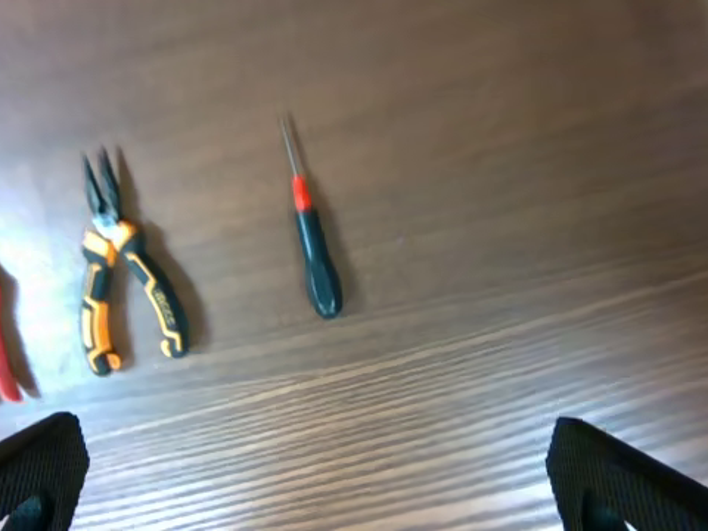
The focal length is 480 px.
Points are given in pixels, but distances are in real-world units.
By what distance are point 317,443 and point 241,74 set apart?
10.70 inches

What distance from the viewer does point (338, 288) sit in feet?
1.07

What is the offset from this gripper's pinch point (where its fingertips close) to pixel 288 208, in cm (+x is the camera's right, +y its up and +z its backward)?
(-4.0, 7.5, -24.6)

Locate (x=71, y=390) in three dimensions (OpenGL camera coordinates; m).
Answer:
(-0.214, -0.095, -0.346)

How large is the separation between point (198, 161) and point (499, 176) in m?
0.21

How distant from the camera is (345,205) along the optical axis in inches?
13.36

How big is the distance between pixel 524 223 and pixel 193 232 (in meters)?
0.23

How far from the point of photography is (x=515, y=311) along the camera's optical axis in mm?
336

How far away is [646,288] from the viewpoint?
1.095 feet

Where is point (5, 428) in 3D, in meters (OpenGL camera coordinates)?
(-0.269, -0.126, -0.348)

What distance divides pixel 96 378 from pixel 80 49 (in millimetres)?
249

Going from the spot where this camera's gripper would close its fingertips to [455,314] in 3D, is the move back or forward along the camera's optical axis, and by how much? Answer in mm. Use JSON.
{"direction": "forward", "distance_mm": 243}

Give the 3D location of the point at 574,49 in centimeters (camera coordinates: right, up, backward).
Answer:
(14.9, 14.7, -33.4)

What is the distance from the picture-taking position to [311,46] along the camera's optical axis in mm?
340

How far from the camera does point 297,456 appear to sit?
1.120 feet

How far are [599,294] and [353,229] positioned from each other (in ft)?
0.56

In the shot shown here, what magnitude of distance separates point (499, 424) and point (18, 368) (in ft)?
1.18

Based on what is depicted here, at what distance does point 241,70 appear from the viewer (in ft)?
1.12

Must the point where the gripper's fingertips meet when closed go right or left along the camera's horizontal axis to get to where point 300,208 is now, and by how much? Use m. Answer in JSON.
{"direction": "left", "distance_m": 0.030}

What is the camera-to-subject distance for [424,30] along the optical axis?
337 mm

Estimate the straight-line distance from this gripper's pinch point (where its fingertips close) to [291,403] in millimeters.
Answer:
258

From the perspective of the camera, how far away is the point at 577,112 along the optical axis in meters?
0.34
